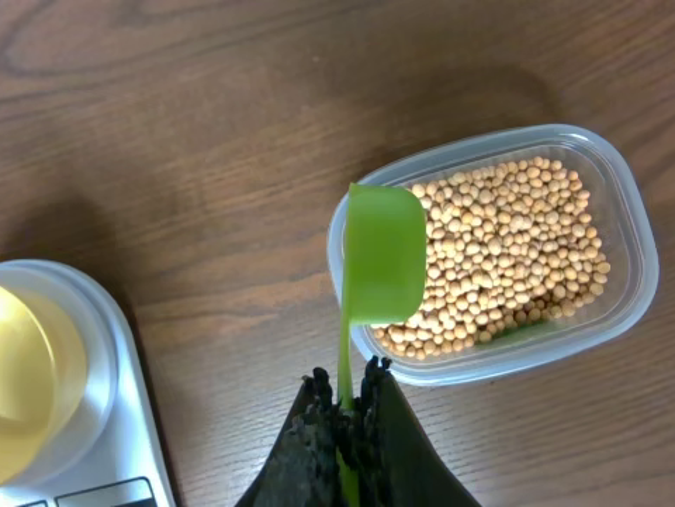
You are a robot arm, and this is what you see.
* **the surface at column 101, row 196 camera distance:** 13.0 inches.
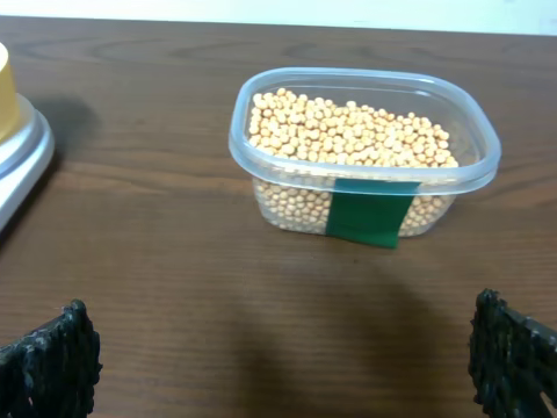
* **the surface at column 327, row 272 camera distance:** 9.3 inches.
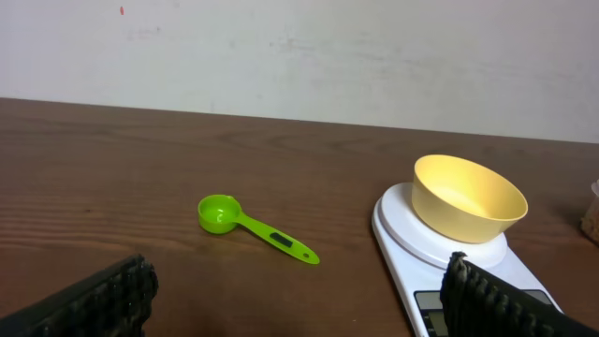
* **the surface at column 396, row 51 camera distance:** 22.8 inches.
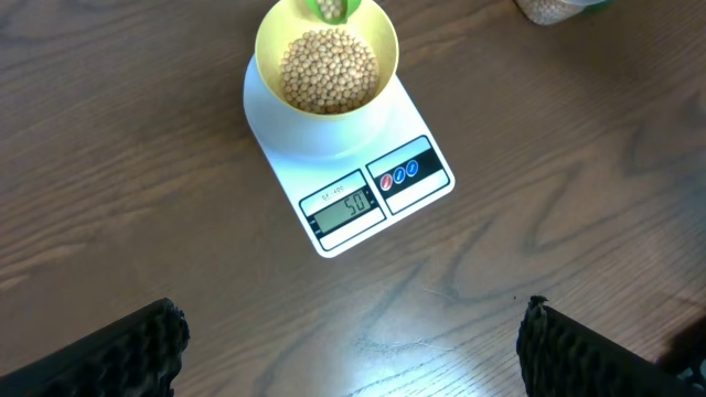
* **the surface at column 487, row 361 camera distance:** 13.4 inches.
